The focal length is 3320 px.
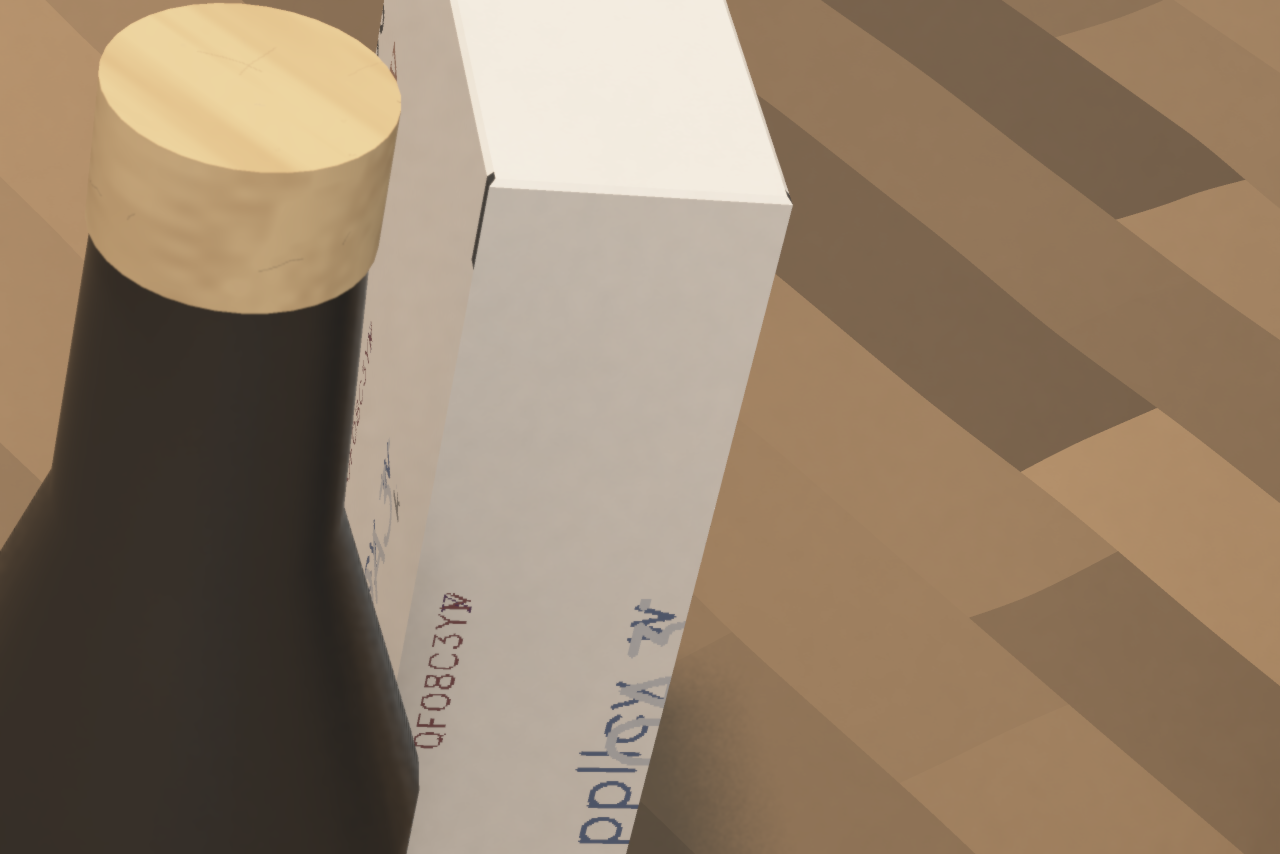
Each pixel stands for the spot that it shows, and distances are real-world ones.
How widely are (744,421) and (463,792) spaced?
203 millimetres

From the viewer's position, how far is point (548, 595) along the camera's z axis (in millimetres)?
471

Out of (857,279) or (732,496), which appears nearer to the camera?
(732,496)

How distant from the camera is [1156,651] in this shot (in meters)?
0.650

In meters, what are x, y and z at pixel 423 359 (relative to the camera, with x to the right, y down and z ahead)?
(-0.030, -0.009, 0.467)

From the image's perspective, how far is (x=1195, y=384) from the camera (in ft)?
2.374

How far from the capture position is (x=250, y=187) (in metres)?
0.318

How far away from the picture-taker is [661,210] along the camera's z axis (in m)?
0.431

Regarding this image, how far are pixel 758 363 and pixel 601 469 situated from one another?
0.805ft

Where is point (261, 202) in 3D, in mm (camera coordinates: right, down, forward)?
(-36, -22, 319)

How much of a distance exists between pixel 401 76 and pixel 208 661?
0.536 ft

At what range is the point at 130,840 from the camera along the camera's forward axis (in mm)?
358

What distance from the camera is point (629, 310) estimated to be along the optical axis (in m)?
0.441

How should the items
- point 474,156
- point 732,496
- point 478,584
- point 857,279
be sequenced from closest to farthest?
point 474,156, point 478,584, point 732,496, point 857,279

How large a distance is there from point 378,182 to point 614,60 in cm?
12.8

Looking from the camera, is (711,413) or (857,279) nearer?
(711,413)

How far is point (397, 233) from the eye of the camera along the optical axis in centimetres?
49.3

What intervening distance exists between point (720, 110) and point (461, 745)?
0.105 meters

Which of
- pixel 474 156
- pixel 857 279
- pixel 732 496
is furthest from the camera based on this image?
pixel 857 279

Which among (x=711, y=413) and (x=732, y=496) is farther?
(x=732, y=496)

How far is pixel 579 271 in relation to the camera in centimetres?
43.5

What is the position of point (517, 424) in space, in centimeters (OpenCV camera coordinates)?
(-1.7, 0.0, 45.0)

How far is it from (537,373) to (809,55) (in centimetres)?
37.0
